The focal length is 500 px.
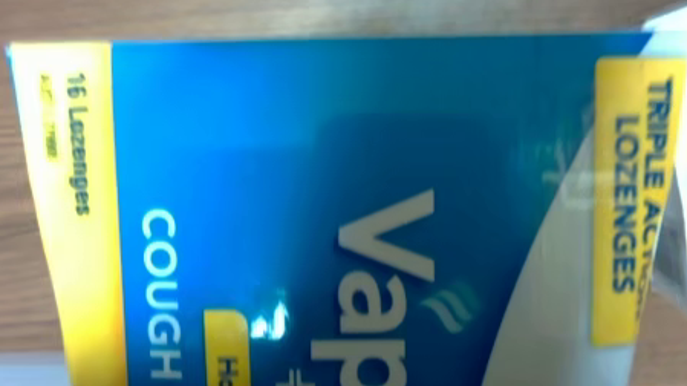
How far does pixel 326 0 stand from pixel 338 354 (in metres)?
0.169

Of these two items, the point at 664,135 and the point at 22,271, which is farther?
the point at 22,271

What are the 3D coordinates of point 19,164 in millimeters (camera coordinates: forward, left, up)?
(228, 148, 13)

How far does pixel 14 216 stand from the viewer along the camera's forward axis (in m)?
0.235

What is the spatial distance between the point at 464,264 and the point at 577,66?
25mm

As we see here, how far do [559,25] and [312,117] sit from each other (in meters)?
0.170

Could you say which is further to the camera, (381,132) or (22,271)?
(22,271)

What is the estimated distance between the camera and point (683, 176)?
0.163 m

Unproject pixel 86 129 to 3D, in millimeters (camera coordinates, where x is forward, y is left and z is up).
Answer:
(57, 29, 7)

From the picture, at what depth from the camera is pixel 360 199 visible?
2.23 inches

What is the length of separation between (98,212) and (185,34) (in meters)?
0.167

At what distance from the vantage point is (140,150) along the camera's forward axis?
0.057 meters

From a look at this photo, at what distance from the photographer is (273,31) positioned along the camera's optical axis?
0.667 ft

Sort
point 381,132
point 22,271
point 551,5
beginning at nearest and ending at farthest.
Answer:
point 381,132
point 551,5
point 22,271

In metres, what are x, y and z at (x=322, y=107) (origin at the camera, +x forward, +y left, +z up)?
(0.056, 0.002, 0.009)

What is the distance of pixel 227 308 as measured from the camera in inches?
2.29

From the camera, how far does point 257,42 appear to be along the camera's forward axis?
56mm

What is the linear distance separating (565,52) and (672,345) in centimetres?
22.1

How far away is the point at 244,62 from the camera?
56 millimetres

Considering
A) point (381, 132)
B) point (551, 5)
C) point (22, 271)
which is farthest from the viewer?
point (22, 271)

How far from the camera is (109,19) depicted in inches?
8.21

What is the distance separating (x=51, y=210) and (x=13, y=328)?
0.243 m

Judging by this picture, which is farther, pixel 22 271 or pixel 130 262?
pixel 22 271
